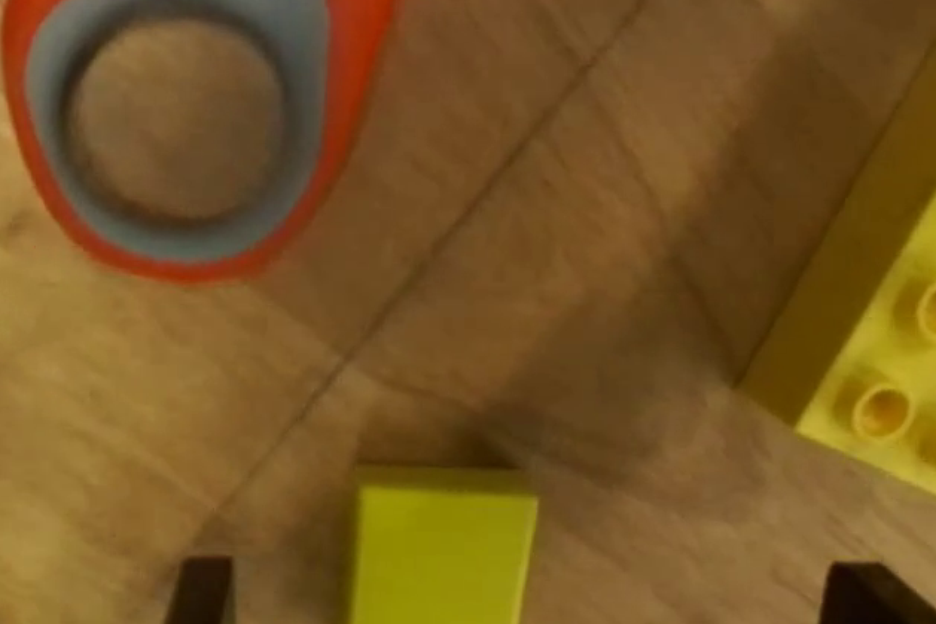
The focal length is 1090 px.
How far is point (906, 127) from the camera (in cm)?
16.0
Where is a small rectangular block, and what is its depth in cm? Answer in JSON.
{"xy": [436, 577], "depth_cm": 16.9}
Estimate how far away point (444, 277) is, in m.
0.164
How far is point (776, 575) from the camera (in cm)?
19.0
